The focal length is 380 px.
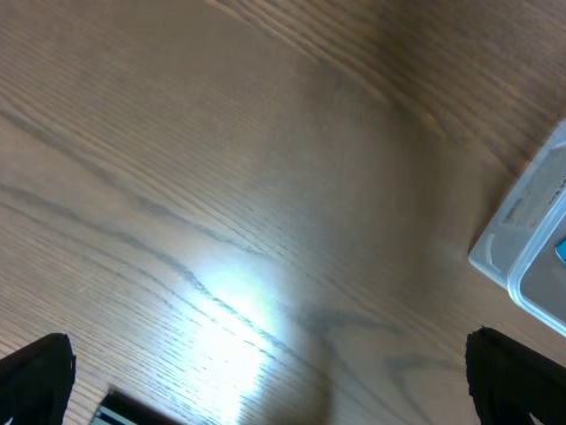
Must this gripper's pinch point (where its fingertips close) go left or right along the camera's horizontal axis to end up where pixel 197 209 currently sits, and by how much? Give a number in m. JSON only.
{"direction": "left", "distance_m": 0.081}

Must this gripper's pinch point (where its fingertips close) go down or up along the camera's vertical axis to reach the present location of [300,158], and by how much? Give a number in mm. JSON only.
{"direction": "up", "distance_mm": 85}

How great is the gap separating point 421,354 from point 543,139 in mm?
236

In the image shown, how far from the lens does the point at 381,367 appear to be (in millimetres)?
382

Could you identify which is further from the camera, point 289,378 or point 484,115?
point 289,378

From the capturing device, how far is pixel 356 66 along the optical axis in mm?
356

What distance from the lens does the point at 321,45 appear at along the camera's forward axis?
1.162ft

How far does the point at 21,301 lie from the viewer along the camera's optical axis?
0.382m

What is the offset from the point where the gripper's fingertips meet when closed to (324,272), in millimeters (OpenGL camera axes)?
(42, -24, -279)

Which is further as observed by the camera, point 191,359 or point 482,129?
point 191,359

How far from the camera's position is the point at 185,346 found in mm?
383

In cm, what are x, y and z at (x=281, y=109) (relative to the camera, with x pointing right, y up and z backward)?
(-0.2, 9.7, -36.0)

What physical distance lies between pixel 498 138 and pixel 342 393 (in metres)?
0.291

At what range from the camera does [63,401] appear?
0.090 meters

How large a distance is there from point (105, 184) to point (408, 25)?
32.3 cm

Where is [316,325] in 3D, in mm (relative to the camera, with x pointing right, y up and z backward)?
(33, -111, -379)

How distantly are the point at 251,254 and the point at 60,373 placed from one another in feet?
0.939

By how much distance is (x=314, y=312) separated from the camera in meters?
0.378

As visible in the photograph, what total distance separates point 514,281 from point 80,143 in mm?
391

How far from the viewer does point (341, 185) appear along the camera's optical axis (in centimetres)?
36.6

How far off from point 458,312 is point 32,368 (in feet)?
1.240

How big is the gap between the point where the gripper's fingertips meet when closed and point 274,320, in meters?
0.293

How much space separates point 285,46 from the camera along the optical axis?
1.165ft

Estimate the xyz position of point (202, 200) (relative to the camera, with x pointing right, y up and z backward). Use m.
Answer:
(-0.078, 0.012, -0.370)
